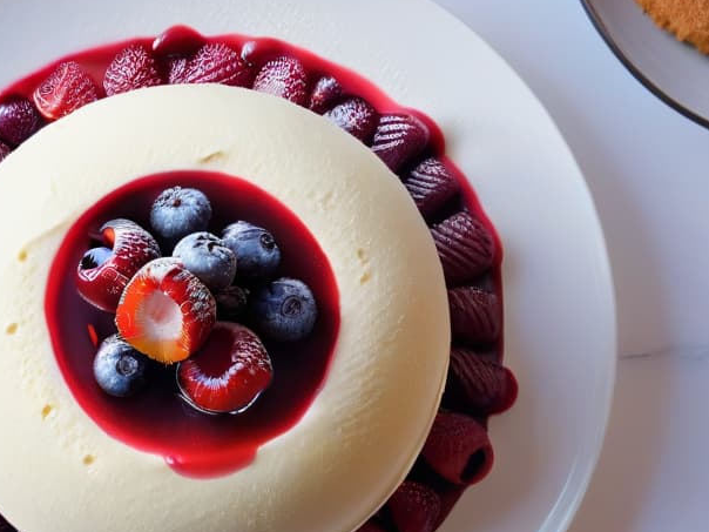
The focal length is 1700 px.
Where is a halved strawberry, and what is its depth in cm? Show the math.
Pixel: (166, 311)
Edges: (157, 258), (174, 362)
Size in pixels = sqrt((174 - 157)**2 + (362 - 258)**2) = 105 px
Real size ~ 2.6 cm
Distance from the camera = focal length * real size / size in pixels = 1700 * 2.6 / 105 = 42.1 cm
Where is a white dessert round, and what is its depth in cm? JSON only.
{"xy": [141, 486], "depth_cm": 46.1}
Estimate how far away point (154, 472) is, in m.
0.459
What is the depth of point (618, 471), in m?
0.565
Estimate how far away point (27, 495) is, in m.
0.475
